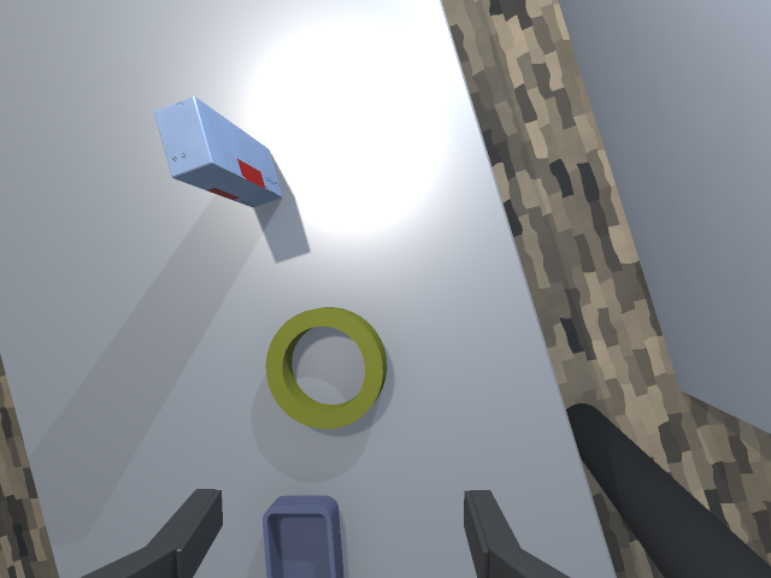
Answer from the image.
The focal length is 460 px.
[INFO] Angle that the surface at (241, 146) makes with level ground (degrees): 90
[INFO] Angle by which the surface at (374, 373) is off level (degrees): 0
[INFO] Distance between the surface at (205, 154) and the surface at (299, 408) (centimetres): 23
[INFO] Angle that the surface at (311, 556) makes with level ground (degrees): 0
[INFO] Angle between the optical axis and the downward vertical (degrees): 9
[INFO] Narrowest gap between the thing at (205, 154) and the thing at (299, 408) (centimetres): 11
